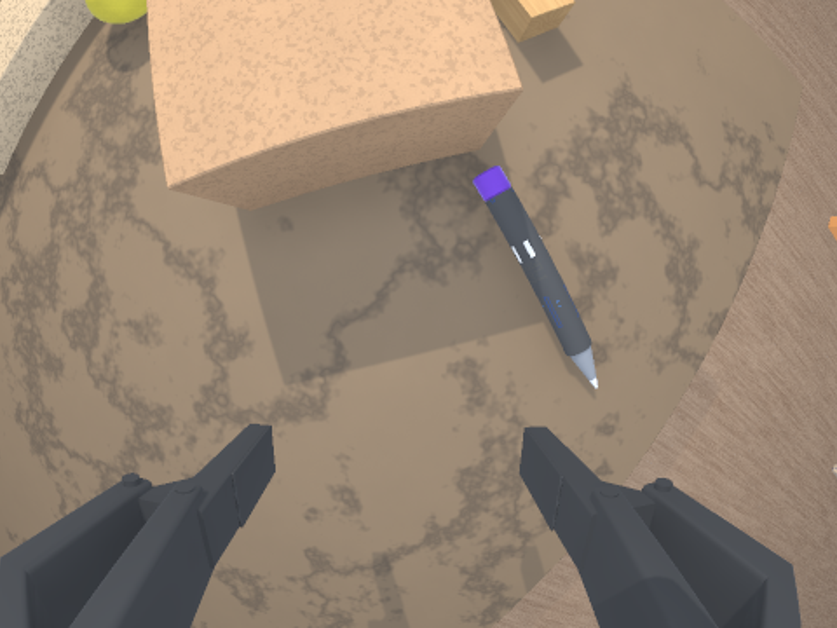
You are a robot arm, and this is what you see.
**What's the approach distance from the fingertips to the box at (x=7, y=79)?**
Something like 6.7cm.

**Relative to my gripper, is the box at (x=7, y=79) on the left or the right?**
My answer: left.

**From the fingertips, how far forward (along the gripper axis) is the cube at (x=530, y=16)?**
7.4cm more.

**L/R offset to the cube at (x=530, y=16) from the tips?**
Approximately 7.1cm right.

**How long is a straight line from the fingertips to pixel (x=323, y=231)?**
The fingertips are 14.2cm from pixel (x=323, y=231).

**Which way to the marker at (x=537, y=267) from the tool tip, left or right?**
It's right for the marker at (x=537, y=267).

